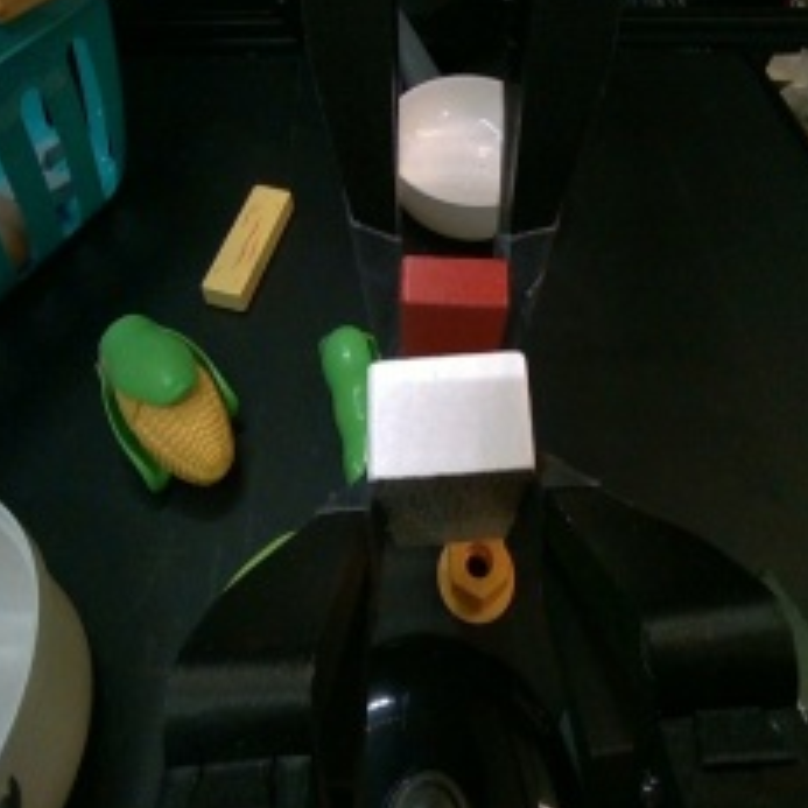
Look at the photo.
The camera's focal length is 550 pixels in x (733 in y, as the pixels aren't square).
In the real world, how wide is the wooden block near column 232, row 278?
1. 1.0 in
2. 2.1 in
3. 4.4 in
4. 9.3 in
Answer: 1
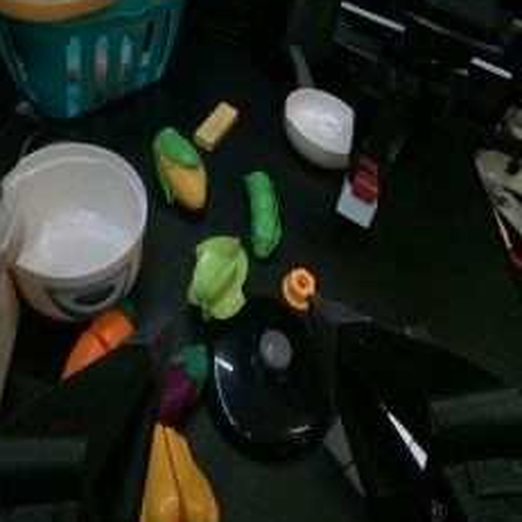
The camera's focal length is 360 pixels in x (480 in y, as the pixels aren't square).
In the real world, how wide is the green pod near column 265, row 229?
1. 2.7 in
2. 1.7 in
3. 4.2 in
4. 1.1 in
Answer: 4
